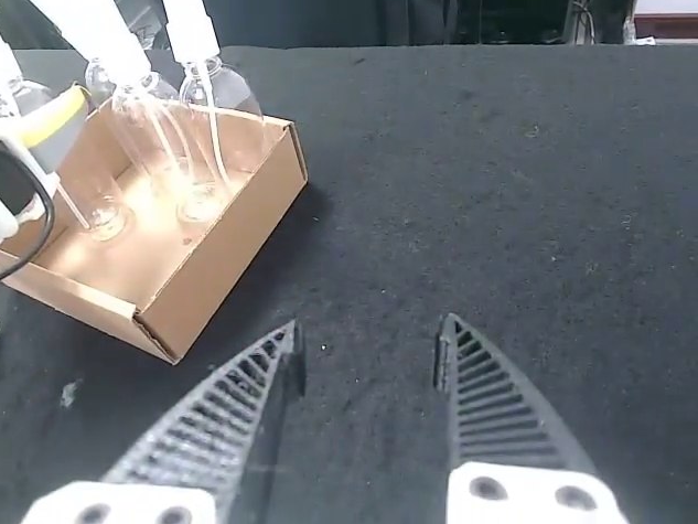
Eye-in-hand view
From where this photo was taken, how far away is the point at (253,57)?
42.2 cm

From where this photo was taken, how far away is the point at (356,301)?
26.5 cm

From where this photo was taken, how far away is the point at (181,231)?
31.6 cm

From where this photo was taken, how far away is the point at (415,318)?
25.4 cm

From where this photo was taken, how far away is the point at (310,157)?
33.7 cm

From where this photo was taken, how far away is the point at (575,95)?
33.2 cm

